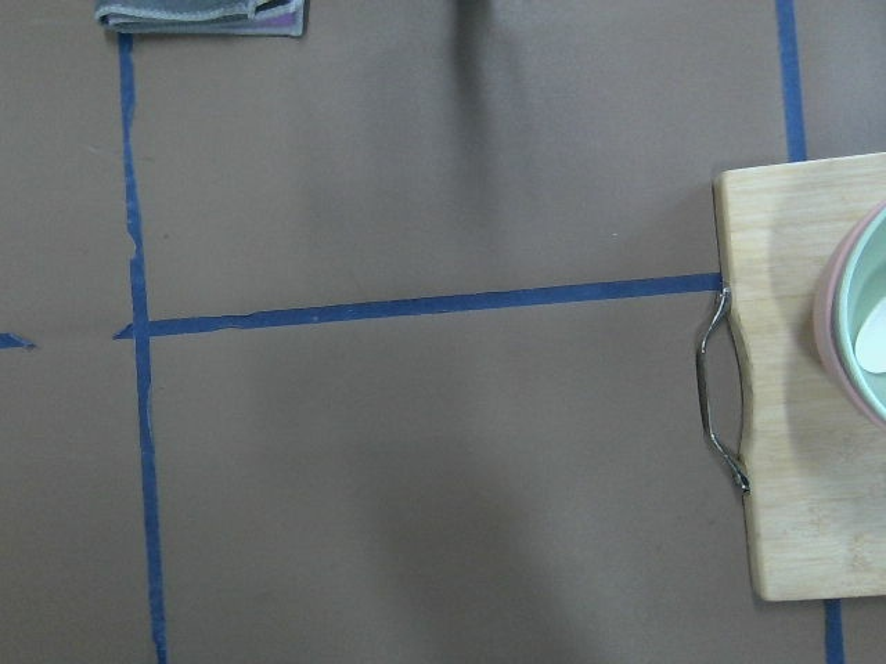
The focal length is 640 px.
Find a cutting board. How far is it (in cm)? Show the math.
Pixel: (813, 455)
Edge pixels: (799, 164), (824, 596)
Size in the image = √((824 − 799)² + (596 − 164)²) = 433 px
Actual size ≈ 23.7 cm
Distance = focal length × actual size ÷ size in the image = 640 × 23.7 ÷ 433 = 35.0 cm
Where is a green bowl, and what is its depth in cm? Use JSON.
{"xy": [850, 289], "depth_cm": 30.6}
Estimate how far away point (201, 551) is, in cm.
40.0
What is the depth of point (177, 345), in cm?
40.3
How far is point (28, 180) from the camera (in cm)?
41.5
